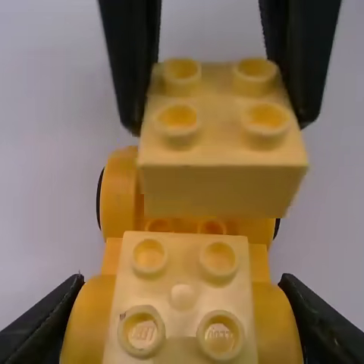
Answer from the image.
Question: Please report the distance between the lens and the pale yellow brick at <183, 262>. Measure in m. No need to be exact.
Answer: 0.07

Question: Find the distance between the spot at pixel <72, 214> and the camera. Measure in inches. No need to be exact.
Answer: 5

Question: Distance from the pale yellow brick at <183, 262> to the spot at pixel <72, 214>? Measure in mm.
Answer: 78

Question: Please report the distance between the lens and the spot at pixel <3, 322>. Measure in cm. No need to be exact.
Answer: 11

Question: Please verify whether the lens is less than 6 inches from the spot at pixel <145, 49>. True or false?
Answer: true

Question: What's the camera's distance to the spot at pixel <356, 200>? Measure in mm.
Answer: 127

